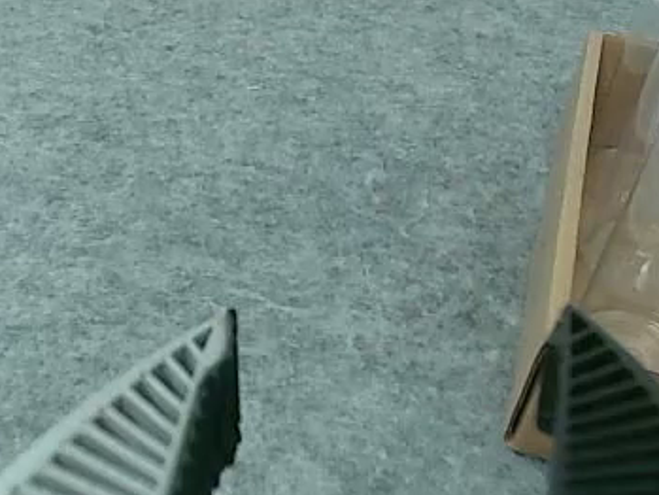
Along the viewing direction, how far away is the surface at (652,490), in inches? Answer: I'd say 3.5 inches.
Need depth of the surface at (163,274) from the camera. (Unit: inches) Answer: 12.5 inches from the camera.
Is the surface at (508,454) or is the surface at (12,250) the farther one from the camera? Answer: I think the surface at (12,250).
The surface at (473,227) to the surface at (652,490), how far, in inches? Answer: Close to 10.3 inches.
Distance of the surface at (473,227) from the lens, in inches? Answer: The depth is 13.7 inches.
